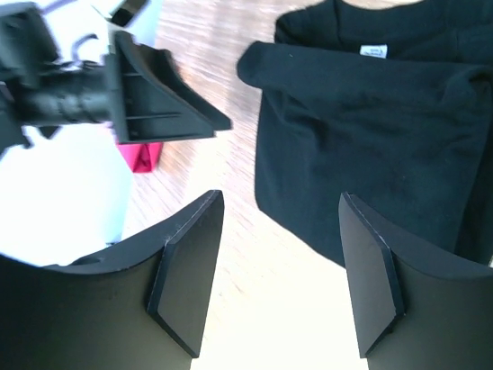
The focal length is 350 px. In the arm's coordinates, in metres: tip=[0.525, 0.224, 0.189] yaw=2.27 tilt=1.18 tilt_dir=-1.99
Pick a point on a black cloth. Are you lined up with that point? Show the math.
Black cloth: pixel (429, 130)
Spot straight below the gripper: (430, 197)
Error right in the picture ≈ 0.001 m
Error up in the picture ≈ 0.048 m
Picture right, in the arm's axes = (cos(yaw), sin(yaw)) = (cos(2.27), sin(2.27)) = (-0.644, 0.765)
Picture up, in the arm's axes = (-sin(yaw), cos(yaw)) = (-0.765, -0.644)
Move = error right × picture right + error up × picture up = 0.001 × (-0.644, 0.765) + 0.048 × (-0.765, -0.644) = (-0.037, -0.030) m
Target = tip + move = (0.525, 0.224) + (-0.037, -0.030) = (0.488, 0.194) m
Length of the move = √((-0.037)² + (-0.030)²) = 0.048 m
Lined up (within 0.02 m)? 0.048 ≥ 0.02, so no
